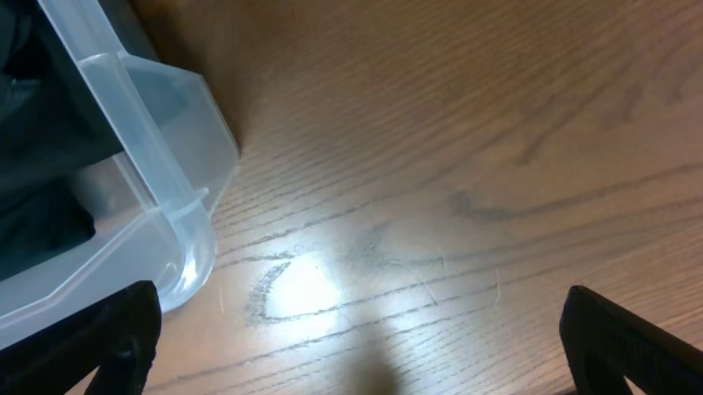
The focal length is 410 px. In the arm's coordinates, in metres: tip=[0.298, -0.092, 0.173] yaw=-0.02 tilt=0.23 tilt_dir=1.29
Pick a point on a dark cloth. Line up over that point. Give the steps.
Dark cloth: at (36, 130)
Where the gripper would land: (344, 165)
Gap right in the picture ≈ -0.151 m
Gap up in the picture ≈ 0.031 m
Picture right, in the arm's axes = (cos(yaw), sin(yaw)) = (cos(-0.02), sin(-0.02)) = (1.000, -0.020)
Picture up, in the arm's axes = (-sin(yaw), cos(yaw)) = (0.020, 1.000)
Move = gap right × picture right + gap up × picture up = -0.151 × (1.000, -0.020) + 0.031 × (0.020, 1.000) = (-0.150, 0.034) m
Target = tip + move = (0.298, -0.092) + (-0.150, 0.034) = (0.148, -0.058) m
Length of the move = √((-0.150)² + 0.034²) = 0.154 m
Lined up to begin with (within 0.02 m)? 0.154 ≥ 0.02, so no
